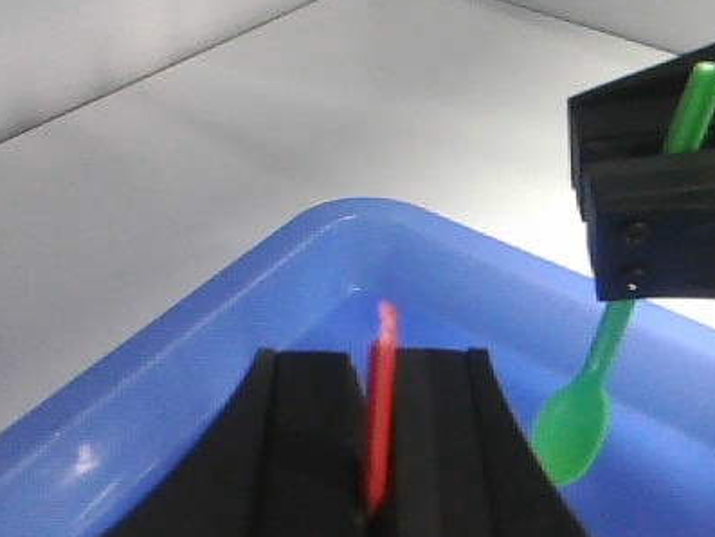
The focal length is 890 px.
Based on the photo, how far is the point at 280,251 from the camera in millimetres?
337

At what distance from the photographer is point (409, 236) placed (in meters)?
0.345

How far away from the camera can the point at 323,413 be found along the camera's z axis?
98 millimetres

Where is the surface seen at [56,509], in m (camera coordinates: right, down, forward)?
(-0.087, 0.069, 0.270)

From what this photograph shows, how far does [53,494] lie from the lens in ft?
0.882

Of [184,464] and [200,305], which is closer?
[184,464]

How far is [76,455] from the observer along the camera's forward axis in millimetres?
273

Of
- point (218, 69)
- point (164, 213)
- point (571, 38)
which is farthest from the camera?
point (571, 38)

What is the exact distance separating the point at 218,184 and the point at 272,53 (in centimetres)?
15.5

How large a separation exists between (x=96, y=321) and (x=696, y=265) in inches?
10.12

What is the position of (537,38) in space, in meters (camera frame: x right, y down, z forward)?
(0.121, -0.154, 0.582)

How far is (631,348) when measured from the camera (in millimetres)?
306

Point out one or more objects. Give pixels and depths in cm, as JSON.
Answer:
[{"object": "red handle", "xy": [380, 397], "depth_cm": 9.8}, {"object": "green spoon", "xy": [598, 397], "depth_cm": 19.6}]

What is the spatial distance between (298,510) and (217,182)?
14.18 inches

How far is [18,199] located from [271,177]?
11.7cm

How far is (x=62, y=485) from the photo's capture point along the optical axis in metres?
0.271

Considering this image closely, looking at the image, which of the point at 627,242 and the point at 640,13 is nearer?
the point at 627,242

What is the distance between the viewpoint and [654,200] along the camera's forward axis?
139 mm
